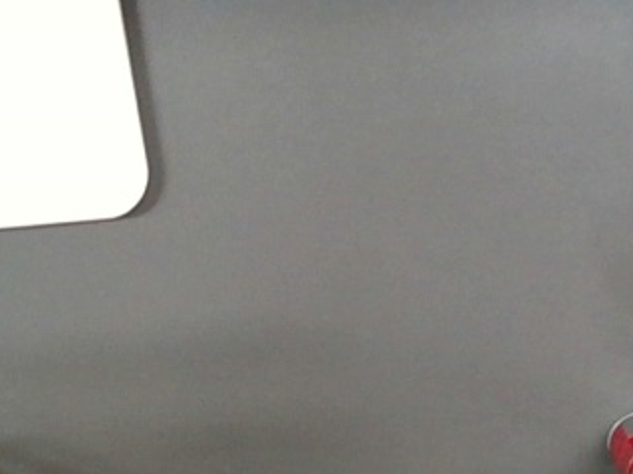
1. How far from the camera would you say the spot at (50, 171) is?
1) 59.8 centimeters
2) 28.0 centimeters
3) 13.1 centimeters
1
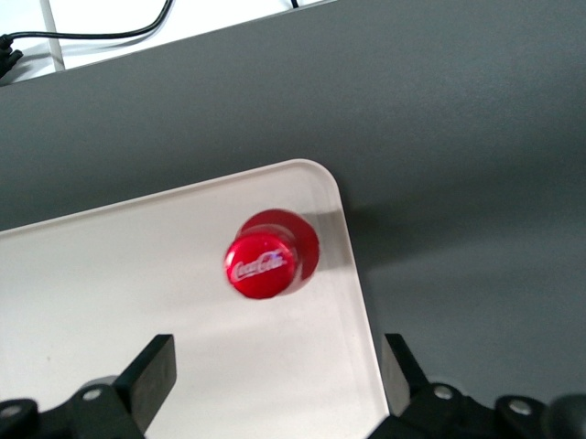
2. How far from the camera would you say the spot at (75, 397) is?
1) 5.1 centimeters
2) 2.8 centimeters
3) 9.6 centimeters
3
